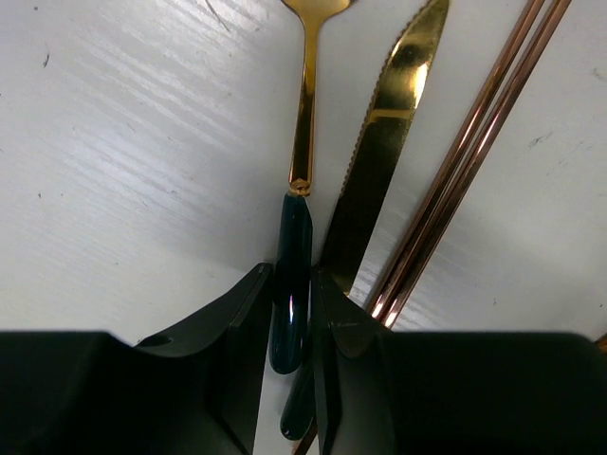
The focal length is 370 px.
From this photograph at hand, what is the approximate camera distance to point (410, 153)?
13.1cm

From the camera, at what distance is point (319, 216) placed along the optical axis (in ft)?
0.462

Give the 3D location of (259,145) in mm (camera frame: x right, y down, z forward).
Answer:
(-15, -30, 129)

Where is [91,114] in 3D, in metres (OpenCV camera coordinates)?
(-0.071, -0.039, 0.123)

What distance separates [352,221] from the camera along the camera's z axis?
5.56 inches

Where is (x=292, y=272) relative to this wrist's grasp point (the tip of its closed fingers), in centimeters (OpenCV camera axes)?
(0.2, -0.1, -0.7)

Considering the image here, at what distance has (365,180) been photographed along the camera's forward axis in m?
0.135

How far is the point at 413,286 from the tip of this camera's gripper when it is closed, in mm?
53

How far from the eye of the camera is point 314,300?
0.126m

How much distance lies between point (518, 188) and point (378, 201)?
0.172ft

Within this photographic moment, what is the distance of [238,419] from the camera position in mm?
101

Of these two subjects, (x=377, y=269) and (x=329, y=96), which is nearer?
(x=329, y=96)

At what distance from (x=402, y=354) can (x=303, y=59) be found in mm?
106

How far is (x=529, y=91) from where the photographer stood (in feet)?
0.406

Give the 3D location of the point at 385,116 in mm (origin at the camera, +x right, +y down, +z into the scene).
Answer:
(28, -39, 125)

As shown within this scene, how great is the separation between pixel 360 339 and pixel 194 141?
3.53 inches

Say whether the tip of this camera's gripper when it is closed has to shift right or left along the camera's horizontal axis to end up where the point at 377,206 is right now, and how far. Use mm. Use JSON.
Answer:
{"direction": "right", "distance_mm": 33}

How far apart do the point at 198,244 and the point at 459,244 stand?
10.3 cm

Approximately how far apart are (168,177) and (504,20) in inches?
4.78

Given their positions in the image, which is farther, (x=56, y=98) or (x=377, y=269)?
(x=377, y=269)

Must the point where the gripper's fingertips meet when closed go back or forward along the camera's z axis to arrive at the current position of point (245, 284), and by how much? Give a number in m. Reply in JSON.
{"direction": "back", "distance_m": 0.031}

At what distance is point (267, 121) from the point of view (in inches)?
4.95

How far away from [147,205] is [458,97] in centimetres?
11.6

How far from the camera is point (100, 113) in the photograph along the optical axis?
12.3 cm
